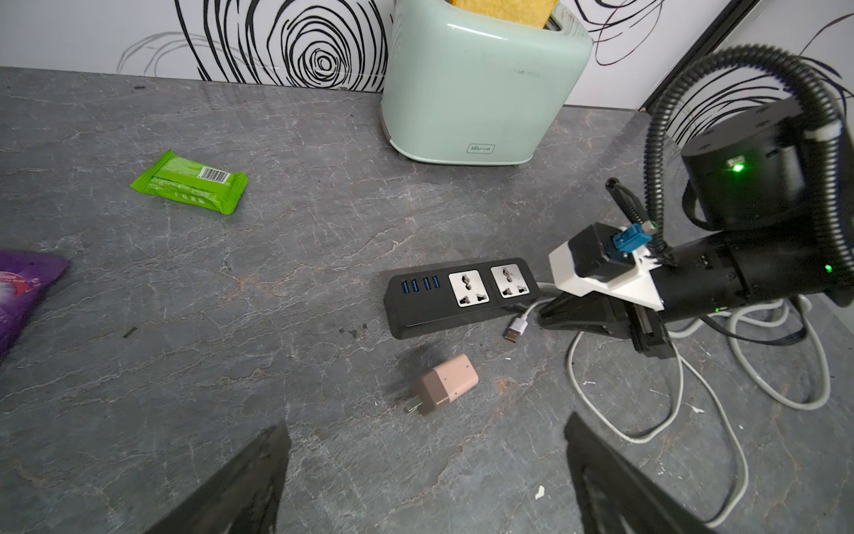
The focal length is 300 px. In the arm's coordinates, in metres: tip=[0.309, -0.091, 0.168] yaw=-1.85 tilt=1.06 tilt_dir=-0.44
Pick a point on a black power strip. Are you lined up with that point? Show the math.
Black power strip: pixel (440, 299)
Going straight down, the gripper lands at: (366, 460)
Gap right in the picture ≈ 0.054 m
Gap up in the picture ≈ 0.121 m
Picture right, in the arm's axes = (cos(yaw), sin(yaw)) = (cos(-1.85), sin(-1.85)) = (-0.276, -0.961)
Picture up, in the arm's axes = (-sin(yaw), cos(yaw)) = (0.961, -0.276)
Move = gap right × picture right + gap up × picture up = 0.054 × (-0.276, -0.961) + 0.121 × (0.961, -0.276) = (0.101, -0.085) m
Goal = tip + move = (0.309, -0.091) + (0.101, -0.085) = (0.410, -0.176) m
Length of the move = √(0.101² + (-0.085)²) = 0.132 m
Lined up (within 0.02 m)? 0.132 ≥ 0.02, so no
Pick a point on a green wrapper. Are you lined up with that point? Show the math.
Green wrapper: pixel (182, 180)
Going straight down, the gripper lands at: (366, 460)
Gap right in the picture ≈ -0.199 m
Gap up in the picture ≈ 0.216 m
Picture right, in the arm's axes = (cos(yaw), sin(yaw)) = (cos(-1.85), sin(-1.85)) = (-0.276, -0.961)
Picture up, in the arm's axes = (-sin(yaw), cos(yaw)) = (0.961, -0.276)
Move = gap right × picture right + gap up × picture up = -0.199 × (-0.276, -0.961) + 0.216 × (0.961, -0.276) = (0.263, 0.132) m
Goal = tip + move = (0.309, -0.091) + (0.263, 0.132) = (0.572, 0.041) m
Length of the move = √(0.263² + 0.132²) = 0.294 m
Lined up (within 0.02 m)? 0.294 ≥ 0.02, so no
